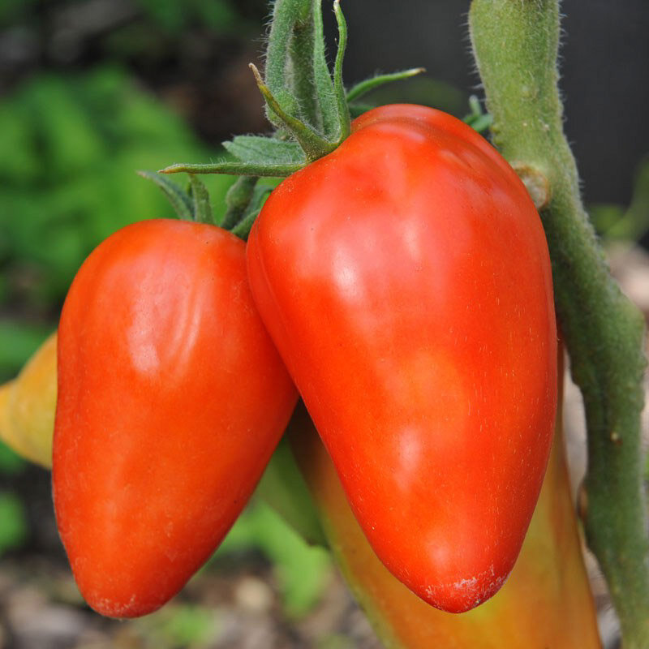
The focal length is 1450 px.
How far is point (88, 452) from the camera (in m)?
0.295
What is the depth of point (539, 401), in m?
0.271
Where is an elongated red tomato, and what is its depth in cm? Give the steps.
Location: (418, 341)
Opposite edges: (373, 113), (470, 604)
Size in pixels = sqrt((470 - 373)^2 + (604 - 113)^2) = 500 px
Actual size ≈ 9.2 cm
Depth = focal length * actual size / size in pixels = 1450 * 9.2 / 500 = 26.7 cm
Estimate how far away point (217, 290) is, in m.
0.292
